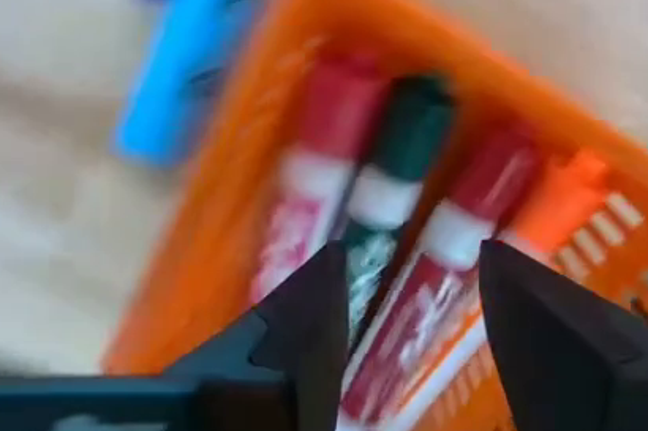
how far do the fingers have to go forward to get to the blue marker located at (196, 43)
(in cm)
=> Around 3.1 centimeters.
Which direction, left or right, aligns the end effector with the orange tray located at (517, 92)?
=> Right.
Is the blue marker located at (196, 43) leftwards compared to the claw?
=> Yes.
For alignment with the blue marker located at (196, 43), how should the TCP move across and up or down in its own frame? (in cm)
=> Left 5.3 centimeters; up 4.3 centimeters.
